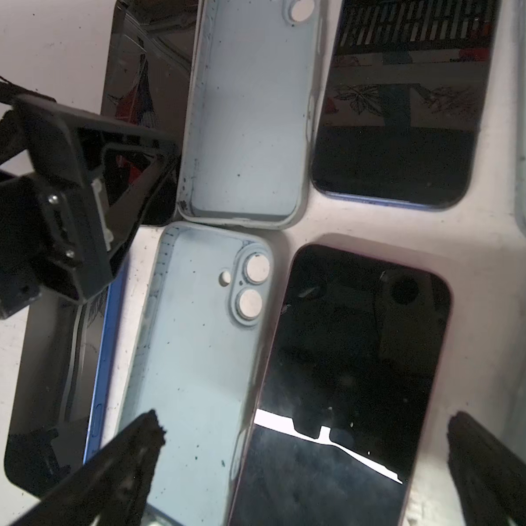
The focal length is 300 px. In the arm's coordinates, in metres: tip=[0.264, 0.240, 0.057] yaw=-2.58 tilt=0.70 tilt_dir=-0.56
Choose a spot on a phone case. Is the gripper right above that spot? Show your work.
Phone case: at (193, 378)
Spot straight below the gripper: (331, 393)
Gap right in the image: about -0.078 m
Gap up in the image: about 0.000 m
Image right, in the arm's axes = (cos(yaw), sin(yaw)) = (cos(-2.58), sin(-2.58)) = (-0.846, -0.533)
Image up, in the arm's axes = (-sin(yaw), cos(yaw)) = (0.533, -0.846)
Move = gap right * image right + gap up * image up = -0.078 * (-0.846, -0.533) + 0.000 * (0.533, -0.846) = (0.066, 0.042) m
Goal = tip + move = (0.264, 0.240) + (0.066, 0.042) = (0.330, 0.282) m
Distance to move = sqrt(0.066^2 + 0.042^2) = 0.078 m
Lined up (within 0.02 m)? 0.078 >= 0.02, so no
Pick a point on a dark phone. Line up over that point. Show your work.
Dark phone: at (409, 72)
Spot straight below the gripper: (331, 393)
Gap right in the image: about 0.040 m
Gap up in the image: about 0.135 m
Image right, in the arm's axes = (cos(yaw), sin(yaw)) = (cos(-2.58), sin(-2.58)) = (-0.846, -0.533)
Image up, in the arm's axes = (-sin(yaw), cos(yaw)) = (0.533, -0.846)
Move = gap right * image right + gap up * image up = 0.040 * (-0.846, -0.533) + 0.135 * (0.533, -0.846) = (0.038, -0.136) m
Goal = tip + move = (0.264, 0.240) + (0.038, -0.136) = (0.302, 0.104) m
Distance to move = sqrt(0.038^2 + (-0.136)^2) = 0.141 m
Lined up to begin with (within 0.02 m)? 0.141 >= 0.02, so no
